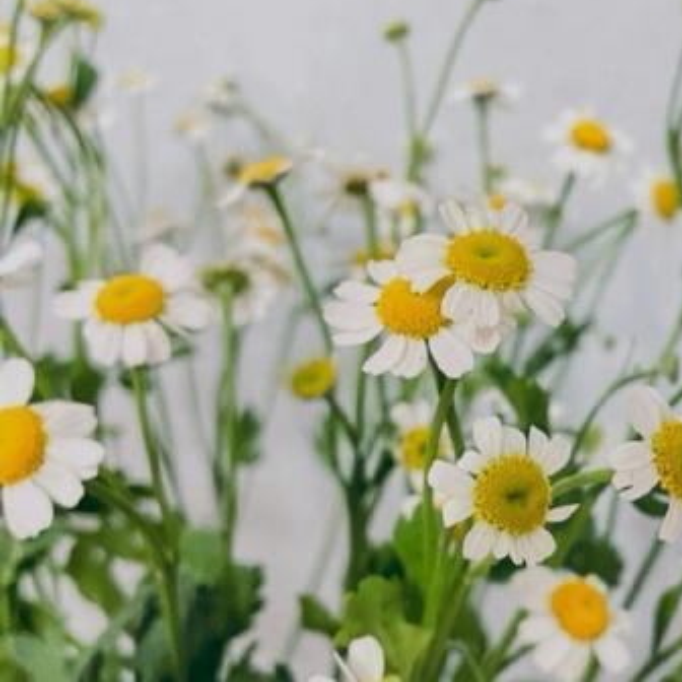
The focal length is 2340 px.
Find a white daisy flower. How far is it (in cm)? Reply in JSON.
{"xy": [490, 266], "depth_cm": 25.7}
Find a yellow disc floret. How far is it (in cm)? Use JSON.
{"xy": [490, 260], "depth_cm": 25.7}
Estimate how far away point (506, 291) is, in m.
0.258
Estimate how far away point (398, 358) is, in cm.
25.9
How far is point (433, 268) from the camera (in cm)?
25.6
